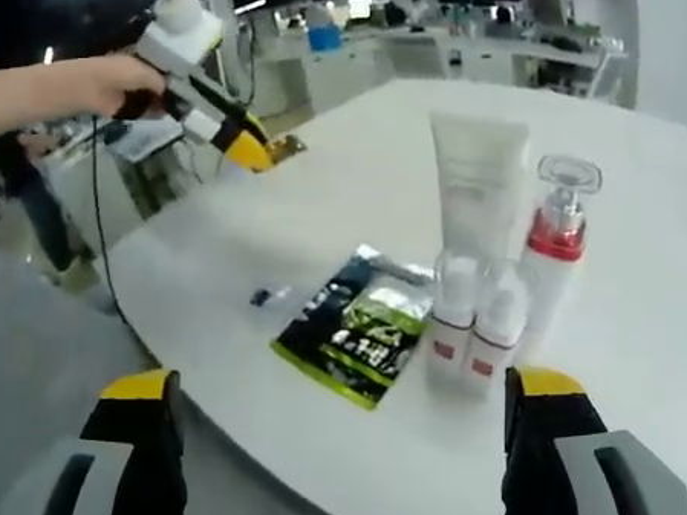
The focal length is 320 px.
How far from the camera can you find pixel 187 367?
28.9cm

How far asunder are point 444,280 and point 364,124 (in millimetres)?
647

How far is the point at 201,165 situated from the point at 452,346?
46.30 inches

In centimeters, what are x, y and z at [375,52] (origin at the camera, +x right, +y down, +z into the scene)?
(25.3, -158.1, 214.8)

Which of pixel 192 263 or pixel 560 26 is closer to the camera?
pixel 192 263

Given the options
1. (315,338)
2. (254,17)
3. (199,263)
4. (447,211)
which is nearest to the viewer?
(447,211)

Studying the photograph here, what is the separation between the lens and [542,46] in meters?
2.045

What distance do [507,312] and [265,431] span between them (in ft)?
0.659

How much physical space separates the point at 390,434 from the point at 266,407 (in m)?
0.104

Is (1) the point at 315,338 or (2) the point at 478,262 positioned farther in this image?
(1) the point at 315,338

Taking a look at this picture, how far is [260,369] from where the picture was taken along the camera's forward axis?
0.918 feet

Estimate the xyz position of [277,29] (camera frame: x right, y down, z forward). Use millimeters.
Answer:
(-1060, -3617, 4182)

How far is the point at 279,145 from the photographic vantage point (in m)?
0.318

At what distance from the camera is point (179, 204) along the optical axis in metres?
0.583

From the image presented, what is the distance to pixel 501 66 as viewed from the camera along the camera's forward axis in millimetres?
1791

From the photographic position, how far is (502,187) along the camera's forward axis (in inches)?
6.66

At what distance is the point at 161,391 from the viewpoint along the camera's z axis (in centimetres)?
8.5
